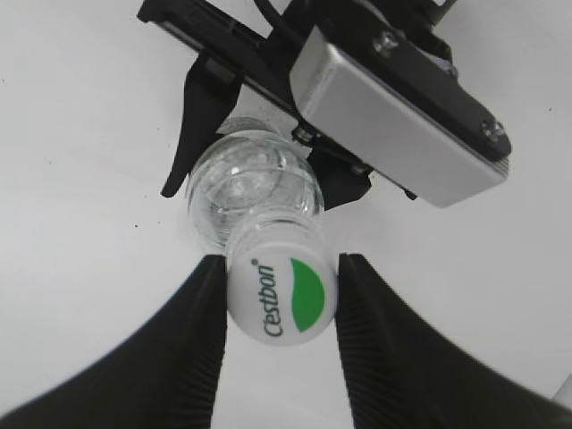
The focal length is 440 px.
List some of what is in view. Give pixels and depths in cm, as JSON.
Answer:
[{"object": "white cap", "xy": [281, 300], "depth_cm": 11.5}]

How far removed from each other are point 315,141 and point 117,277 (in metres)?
0.17

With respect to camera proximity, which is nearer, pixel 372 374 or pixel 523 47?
pixel 372 374

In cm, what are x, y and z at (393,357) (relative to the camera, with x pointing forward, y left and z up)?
(7.3, -1.8, -2.7)

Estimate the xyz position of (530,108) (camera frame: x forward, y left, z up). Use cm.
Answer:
(30.8, -16.9, 6.2)

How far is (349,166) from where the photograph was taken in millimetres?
217

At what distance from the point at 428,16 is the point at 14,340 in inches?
12.18

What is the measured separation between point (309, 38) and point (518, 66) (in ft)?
0.74

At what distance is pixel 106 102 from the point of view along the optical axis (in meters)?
0.26

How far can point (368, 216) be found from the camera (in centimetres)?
31.1

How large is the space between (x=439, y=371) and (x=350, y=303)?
0.04m

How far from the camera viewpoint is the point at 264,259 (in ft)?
0.38

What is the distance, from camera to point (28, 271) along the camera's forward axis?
0.914 feet

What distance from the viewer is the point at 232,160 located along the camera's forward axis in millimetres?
183

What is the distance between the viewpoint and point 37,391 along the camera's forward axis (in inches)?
11.90

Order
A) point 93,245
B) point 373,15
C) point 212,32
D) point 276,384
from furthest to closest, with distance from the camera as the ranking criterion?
point 276,384 > point 93,245 > point 212,32 > point 373,15

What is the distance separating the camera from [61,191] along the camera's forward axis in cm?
26.9

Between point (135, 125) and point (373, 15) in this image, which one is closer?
point (373, 15)
